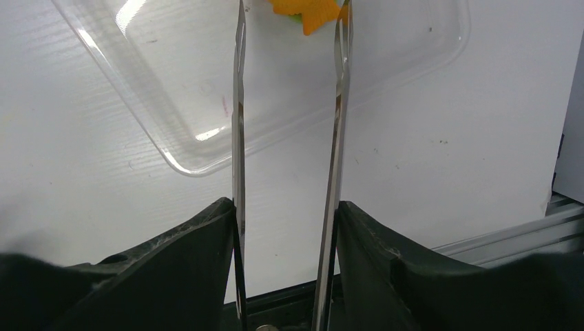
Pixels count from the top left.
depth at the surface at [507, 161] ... 0.292 m
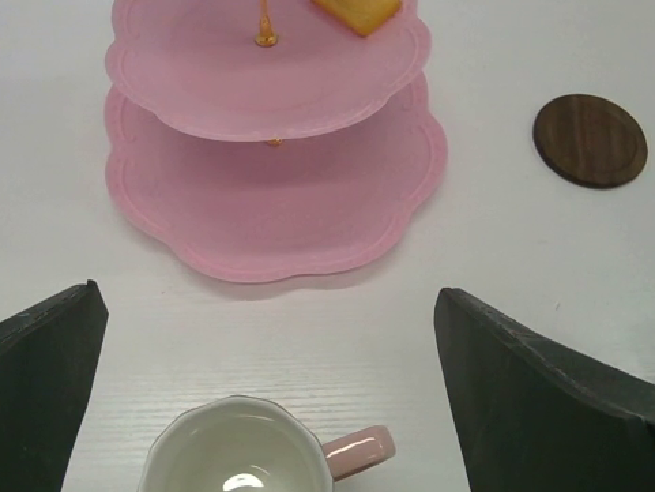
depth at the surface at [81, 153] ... 0.448 m
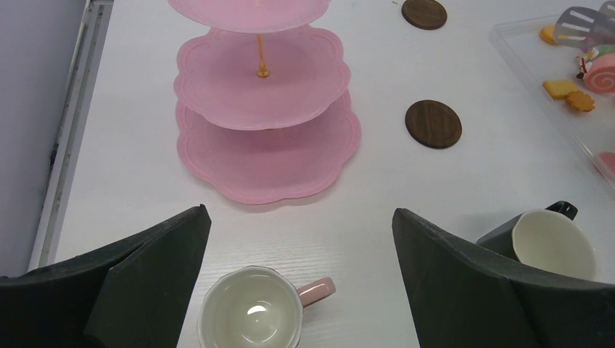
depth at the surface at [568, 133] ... 0.509 m
